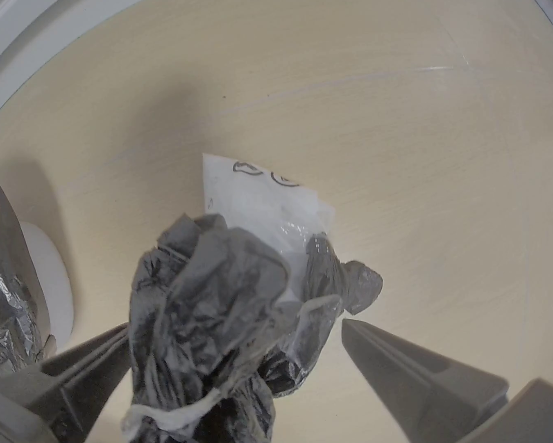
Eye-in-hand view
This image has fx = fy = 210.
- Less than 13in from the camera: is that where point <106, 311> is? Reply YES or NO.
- YES
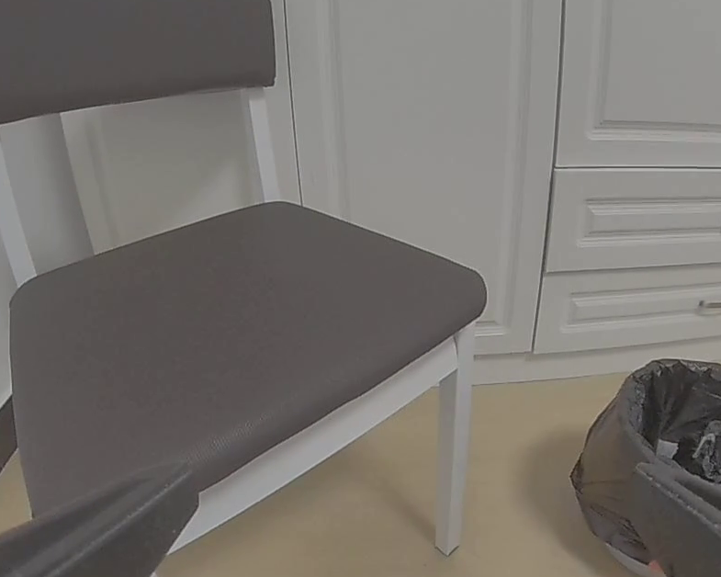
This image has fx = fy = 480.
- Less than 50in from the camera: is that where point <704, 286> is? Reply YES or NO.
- YES
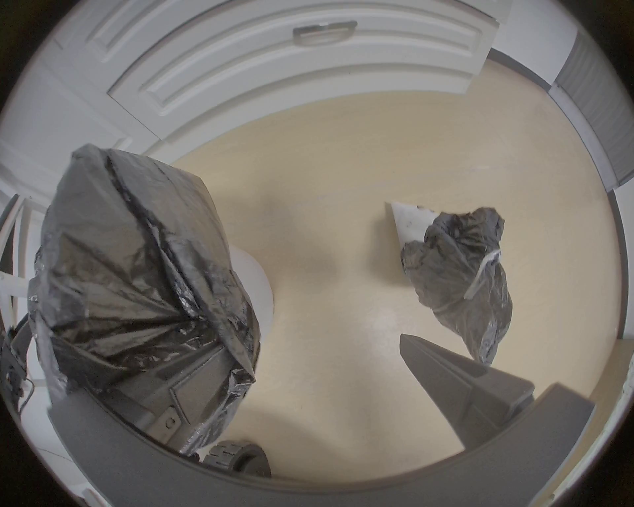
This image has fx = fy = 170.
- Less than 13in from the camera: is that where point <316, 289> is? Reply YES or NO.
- YES
